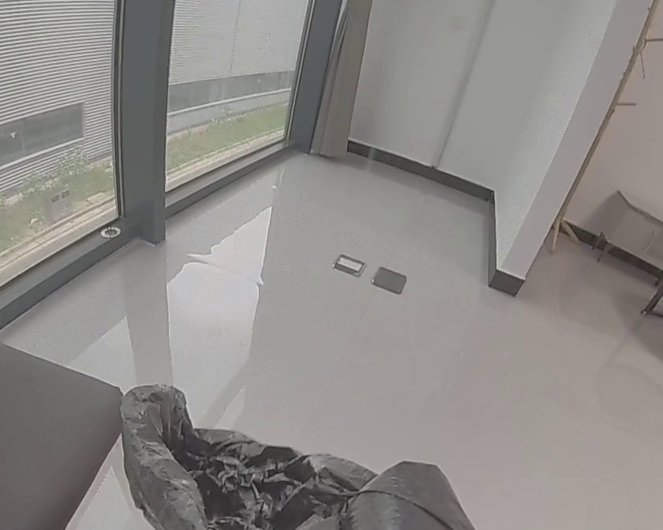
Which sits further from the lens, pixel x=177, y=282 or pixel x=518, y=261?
pixel x=518, y=261
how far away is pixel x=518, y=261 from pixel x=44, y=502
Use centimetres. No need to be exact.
175
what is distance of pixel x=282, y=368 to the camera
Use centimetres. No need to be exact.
109
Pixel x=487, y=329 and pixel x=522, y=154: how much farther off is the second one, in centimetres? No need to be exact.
67
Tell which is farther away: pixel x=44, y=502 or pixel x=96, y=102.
pixel x=96, y=102
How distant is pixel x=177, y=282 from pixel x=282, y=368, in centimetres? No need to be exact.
49
